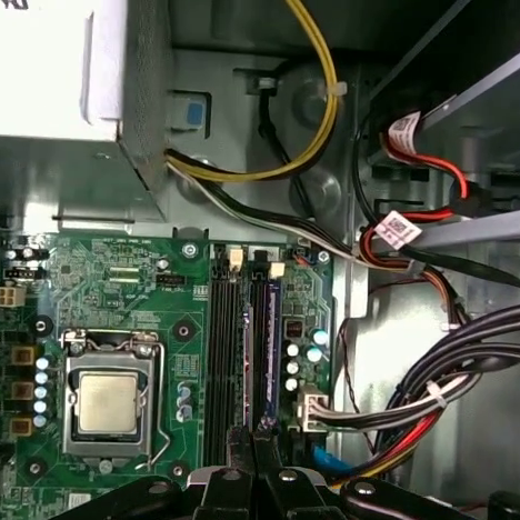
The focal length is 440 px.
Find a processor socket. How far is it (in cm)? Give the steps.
Position in the image: (110, 401)
Edges: (105, 433), (108, 371)
Span in the image = sqrt((108 - 105)^2 + (433 - 371)^2) = 62 px
Physical span ≈ 3.2 cm
Depth = focal length * physical span / span in the image = 440 * 3.2 / 62 = 22.7 cm
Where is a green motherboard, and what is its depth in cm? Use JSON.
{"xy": [127, 278], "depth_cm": 23.4}
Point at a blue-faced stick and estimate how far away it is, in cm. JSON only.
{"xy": [271, 323], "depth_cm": 22.1}
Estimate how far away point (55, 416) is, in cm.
22.9
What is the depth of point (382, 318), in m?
0.259
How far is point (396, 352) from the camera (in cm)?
26.0
